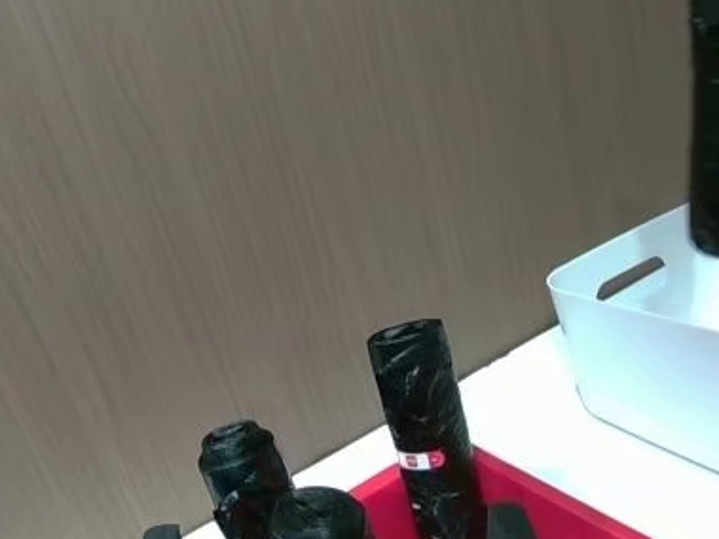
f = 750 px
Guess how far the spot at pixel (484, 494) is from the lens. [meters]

0.46 m

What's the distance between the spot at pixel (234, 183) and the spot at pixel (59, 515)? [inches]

11 in

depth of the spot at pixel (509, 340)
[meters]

0.73 m

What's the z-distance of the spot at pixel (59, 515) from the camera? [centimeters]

53 cm

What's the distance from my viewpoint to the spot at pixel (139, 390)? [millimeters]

550 mm

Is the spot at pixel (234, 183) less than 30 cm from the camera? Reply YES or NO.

NO

